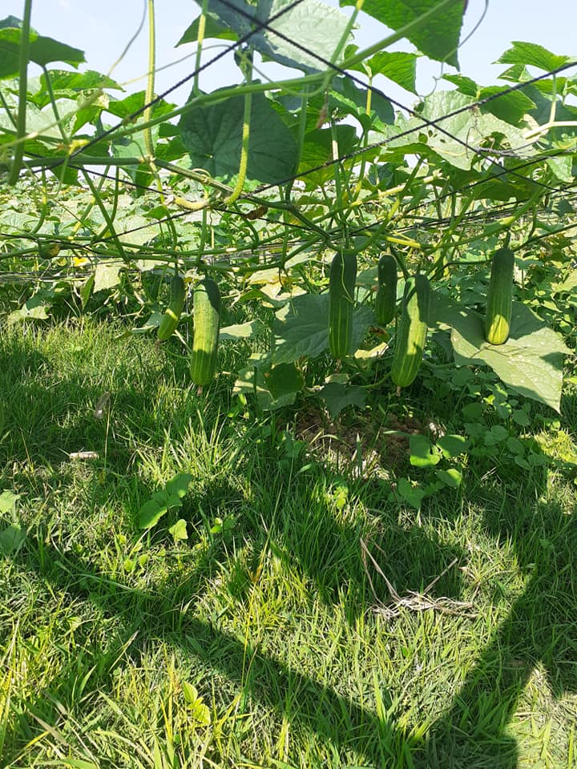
Input: Before the grasp: does the unripe cucumber at (411, 331) fit within a 3 in grip aperture?
Output: Yes
Input: How far back from the lens is the unripe cucumber at (411, 331)?
Output: 45.6 in
Input: How long is the unripe cucumber at (411, 331), measured along its longest visible side?
Output: 6.6 in
